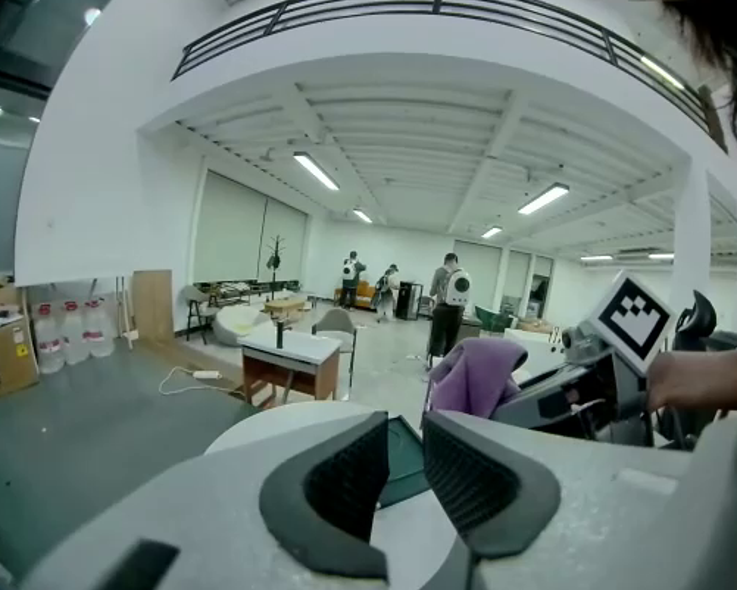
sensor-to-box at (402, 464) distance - 0.32 meters
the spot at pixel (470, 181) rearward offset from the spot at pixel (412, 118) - 1.08 meters
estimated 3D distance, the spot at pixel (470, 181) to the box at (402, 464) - 3.68 meters
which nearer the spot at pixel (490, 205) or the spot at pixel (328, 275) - the spot at pixel (490, 205)
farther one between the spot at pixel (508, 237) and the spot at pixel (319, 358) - the spot at pixel (508, 237)
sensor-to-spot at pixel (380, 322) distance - 5.26 meters
